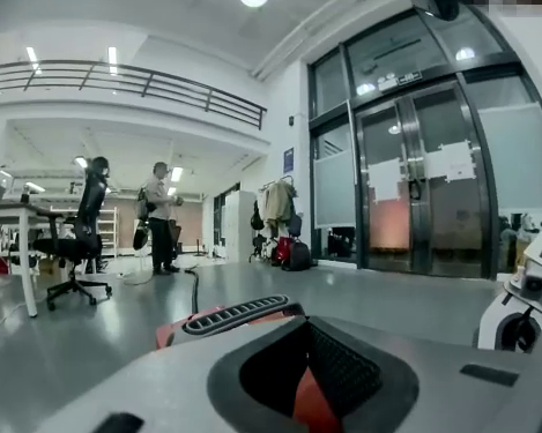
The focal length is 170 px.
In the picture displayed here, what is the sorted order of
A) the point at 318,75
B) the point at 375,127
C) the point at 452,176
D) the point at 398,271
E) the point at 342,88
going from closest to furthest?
1. the point at 452,176
2. the point at 398,271
3. the point at 375,127
4. the point at 342,88
5. the point at 318,75

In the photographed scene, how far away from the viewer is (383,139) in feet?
6.808

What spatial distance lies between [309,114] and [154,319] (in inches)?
156.36

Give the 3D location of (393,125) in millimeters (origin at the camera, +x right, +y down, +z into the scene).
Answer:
(1647, -1340, 1935)

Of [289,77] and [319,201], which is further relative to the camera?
[289,77]

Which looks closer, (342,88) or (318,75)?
(342,88)

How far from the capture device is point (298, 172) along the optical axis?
10.083ft

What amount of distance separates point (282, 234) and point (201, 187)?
538.8cm

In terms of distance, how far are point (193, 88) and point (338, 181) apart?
3641 mm

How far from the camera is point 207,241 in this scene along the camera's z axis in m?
7.761

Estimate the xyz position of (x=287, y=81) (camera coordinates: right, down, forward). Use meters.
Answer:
(0.261, -3.235, 3.641)

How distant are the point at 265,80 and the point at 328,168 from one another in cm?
363.3

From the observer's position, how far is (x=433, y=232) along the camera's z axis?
1.495 meters

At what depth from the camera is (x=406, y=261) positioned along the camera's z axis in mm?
1755

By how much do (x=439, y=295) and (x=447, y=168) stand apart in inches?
58.24

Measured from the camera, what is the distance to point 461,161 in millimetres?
1223

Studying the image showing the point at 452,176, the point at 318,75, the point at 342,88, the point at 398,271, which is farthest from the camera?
the point at 318,75

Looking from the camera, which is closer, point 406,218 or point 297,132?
point 406,218

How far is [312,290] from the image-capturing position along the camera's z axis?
5.020ft

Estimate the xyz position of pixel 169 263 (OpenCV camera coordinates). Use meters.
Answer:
(-1.590, 0.696, 2.530)

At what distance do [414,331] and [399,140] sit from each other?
2.327m

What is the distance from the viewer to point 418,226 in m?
1.651

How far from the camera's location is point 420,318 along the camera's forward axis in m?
0.699
